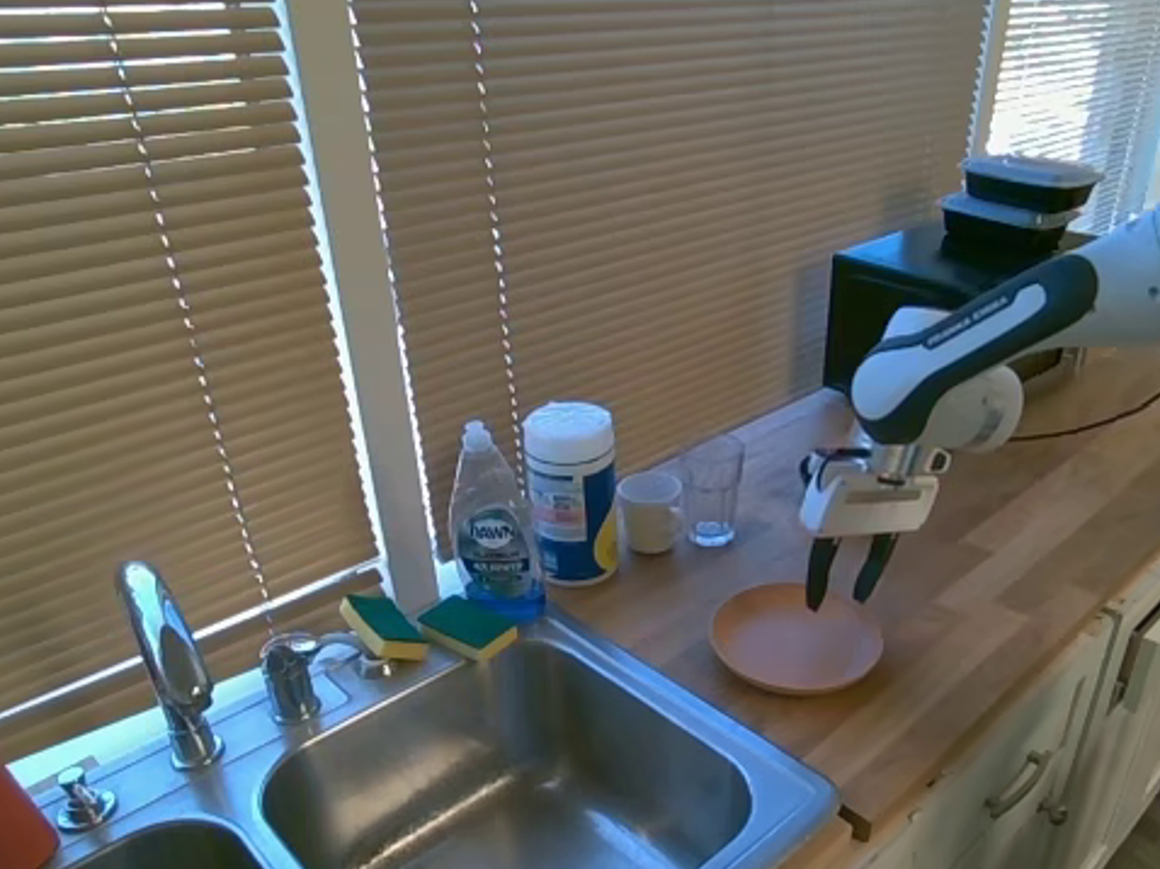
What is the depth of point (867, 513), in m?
1.066
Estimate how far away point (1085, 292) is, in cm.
76.5
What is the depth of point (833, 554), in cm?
107.0
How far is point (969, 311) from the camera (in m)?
0.837
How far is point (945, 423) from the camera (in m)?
0.908
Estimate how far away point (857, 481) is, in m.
1.031
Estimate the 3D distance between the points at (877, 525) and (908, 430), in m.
0.210
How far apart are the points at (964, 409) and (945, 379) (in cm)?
6.9
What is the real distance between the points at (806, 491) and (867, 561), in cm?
16.4
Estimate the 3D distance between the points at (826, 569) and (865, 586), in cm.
10.0
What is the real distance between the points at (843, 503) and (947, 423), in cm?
15.9
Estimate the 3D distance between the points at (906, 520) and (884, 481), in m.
0.092
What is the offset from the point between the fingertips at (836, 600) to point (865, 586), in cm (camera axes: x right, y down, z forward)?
3.8, -1.6, 1.7
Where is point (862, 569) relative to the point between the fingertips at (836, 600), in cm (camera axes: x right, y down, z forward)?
3.5, -3.6, 1.9
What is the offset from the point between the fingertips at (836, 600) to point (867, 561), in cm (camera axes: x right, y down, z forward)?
4.0, -4.5, 1.3
